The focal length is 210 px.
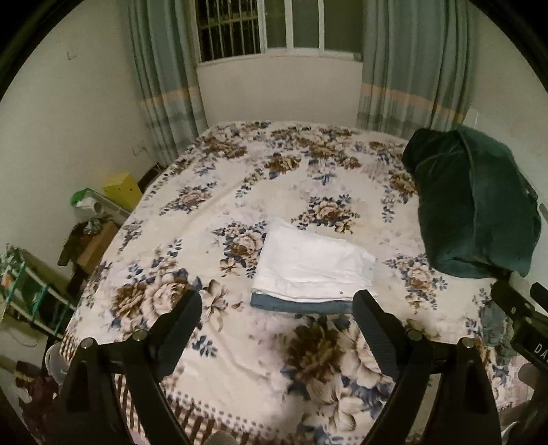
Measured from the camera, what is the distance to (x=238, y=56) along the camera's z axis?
119.3cm

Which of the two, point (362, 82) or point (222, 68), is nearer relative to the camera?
point (362, 82)

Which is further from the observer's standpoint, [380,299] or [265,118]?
[265,118]

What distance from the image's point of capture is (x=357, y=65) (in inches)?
39.86

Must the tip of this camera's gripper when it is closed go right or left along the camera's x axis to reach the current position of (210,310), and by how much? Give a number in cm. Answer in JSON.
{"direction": "left", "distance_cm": 16.2}

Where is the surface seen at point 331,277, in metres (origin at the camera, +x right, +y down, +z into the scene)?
(0.150, 0.119, 0.522)

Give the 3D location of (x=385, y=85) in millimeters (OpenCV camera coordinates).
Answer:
(751, -980, 1003)

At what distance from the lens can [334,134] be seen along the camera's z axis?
1.12 metres

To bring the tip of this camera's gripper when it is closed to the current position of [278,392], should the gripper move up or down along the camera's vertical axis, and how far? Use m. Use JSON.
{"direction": "down", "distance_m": 0.316}

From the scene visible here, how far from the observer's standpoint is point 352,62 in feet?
3.31

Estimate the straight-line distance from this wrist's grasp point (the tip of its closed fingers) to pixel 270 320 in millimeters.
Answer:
393

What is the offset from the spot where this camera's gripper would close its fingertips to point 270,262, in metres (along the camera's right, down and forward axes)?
(-0.008, 0.045, 0.412)

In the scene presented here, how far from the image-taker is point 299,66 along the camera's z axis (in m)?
1.15

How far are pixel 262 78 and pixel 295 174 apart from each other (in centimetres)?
101.9

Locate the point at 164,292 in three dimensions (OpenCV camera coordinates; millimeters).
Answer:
(-318, 178, 536)

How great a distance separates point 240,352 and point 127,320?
36.1 cm

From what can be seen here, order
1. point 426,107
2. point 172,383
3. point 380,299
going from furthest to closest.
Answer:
point 426,107 → point 380,299 → point 172,383

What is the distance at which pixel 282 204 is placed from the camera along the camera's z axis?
0.75 meters

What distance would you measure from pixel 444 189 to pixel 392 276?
38.1 cm

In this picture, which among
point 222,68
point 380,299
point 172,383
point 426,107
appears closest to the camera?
point 172,383

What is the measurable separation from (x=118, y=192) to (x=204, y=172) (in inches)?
35.48

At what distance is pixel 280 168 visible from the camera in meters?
0.91

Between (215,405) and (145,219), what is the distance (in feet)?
2.43

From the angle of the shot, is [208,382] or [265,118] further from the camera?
[265,118]

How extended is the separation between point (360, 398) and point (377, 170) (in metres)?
0.91

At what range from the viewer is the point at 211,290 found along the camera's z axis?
1.760ft

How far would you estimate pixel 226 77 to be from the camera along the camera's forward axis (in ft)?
4.38
